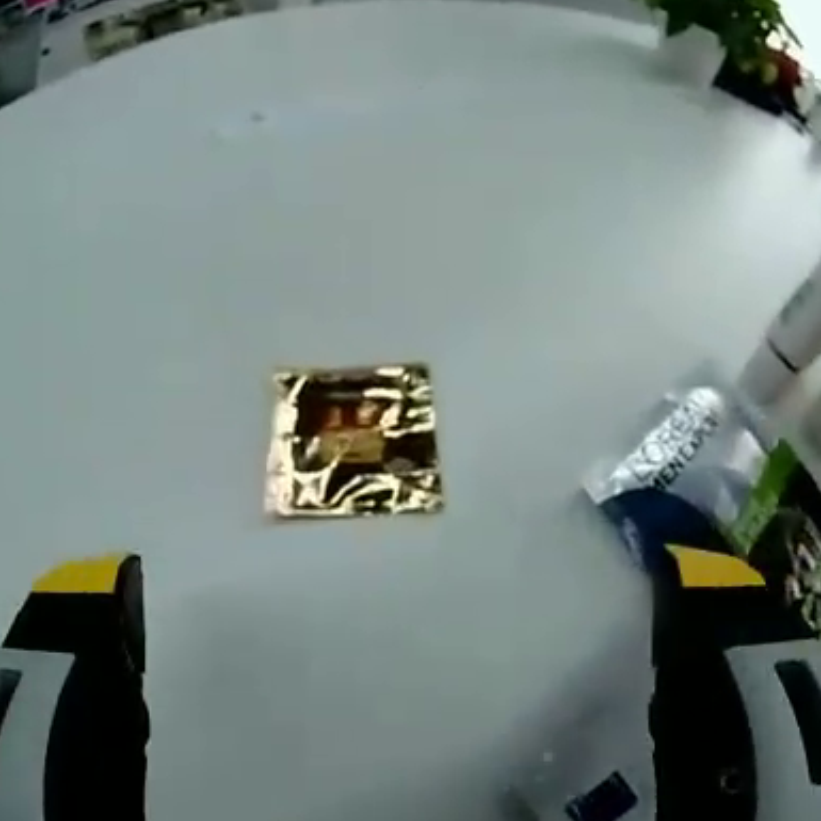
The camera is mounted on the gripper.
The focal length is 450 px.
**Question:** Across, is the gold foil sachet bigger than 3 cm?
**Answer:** Yes.

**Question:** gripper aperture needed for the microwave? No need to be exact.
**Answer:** No microwave visible.

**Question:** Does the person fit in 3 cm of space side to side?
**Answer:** Not in frame.

